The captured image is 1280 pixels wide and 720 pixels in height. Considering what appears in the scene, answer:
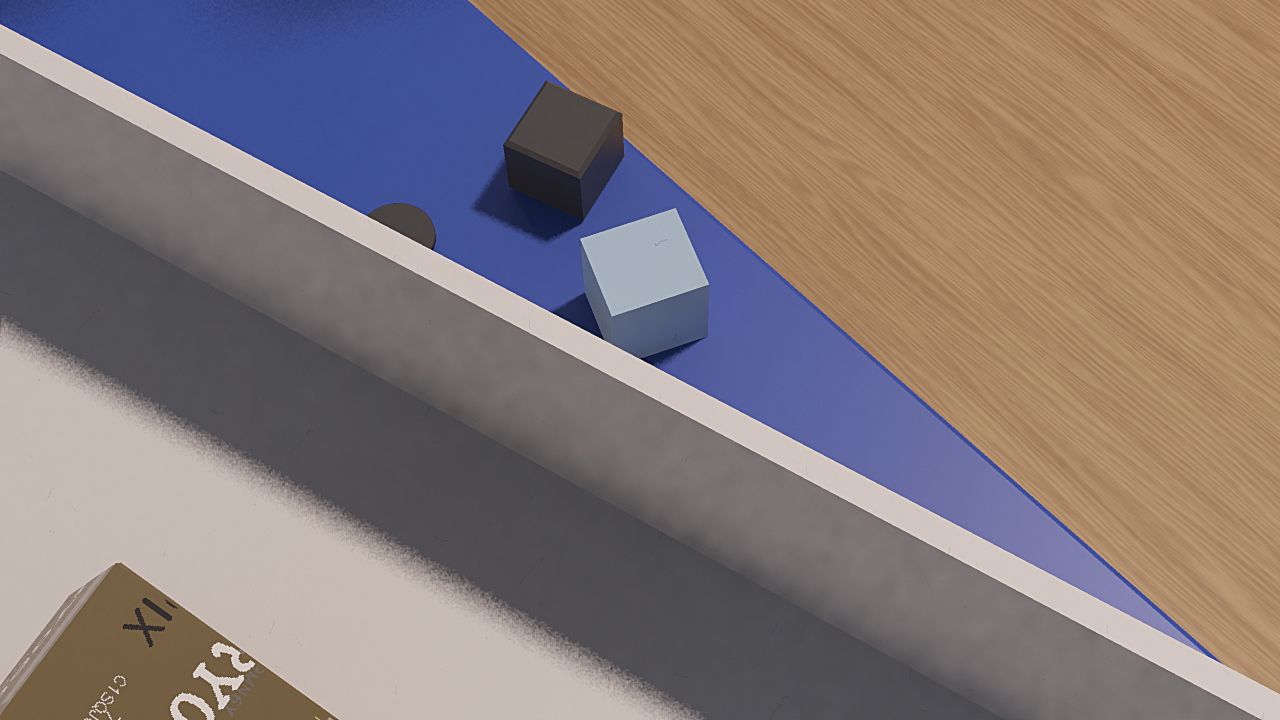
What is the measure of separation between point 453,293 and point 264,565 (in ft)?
0.310

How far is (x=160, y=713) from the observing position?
371mm

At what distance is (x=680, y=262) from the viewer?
486mm

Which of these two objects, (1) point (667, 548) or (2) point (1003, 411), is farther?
(2) point (1003, 411)

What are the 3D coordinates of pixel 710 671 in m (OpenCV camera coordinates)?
(0.016, 0.073, 0.462)

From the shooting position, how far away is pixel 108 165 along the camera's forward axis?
480 mm

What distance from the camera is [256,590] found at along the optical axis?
0.473 meters

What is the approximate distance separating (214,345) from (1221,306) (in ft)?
3.981

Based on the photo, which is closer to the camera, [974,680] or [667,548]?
[974,680]

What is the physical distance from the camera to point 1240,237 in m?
1.602

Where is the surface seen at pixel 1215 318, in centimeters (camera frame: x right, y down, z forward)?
(45.6, -3.3, 156.9)

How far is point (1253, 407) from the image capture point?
153.3 centimetres

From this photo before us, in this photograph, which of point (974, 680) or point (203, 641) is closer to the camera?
point (203, 641)

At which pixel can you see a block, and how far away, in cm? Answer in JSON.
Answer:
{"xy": [646, 285], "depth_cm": 48.4}

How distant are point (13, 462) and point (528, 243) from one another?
0.141 metres

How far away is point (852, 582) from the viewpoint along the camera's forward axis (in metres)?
0.437

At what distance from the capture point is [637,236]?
49.0 centimetres

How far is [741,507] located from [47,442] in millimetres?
179
